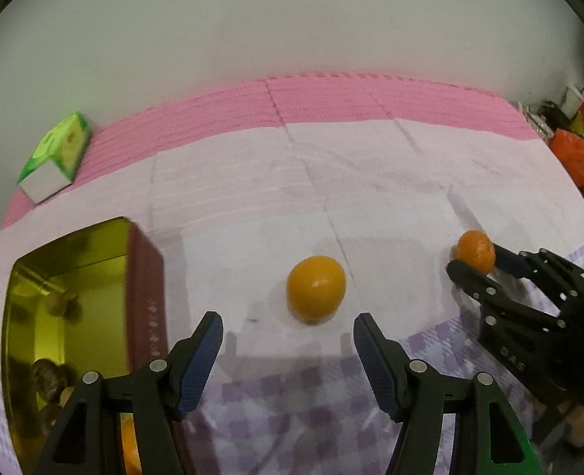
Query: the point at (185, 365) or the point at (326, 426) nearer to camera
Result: The point at (185, 365)
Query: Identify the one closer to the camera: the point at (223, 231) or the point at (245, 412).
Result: The point at (245, 412)
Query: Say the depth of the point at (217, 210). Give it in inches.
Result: 7.9 in
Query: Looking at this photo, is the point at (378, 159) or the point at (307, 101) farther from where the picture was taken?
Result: The point at (307, 101)
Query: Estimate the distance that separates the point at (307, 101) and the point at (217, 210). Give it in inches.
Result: 7.9 in
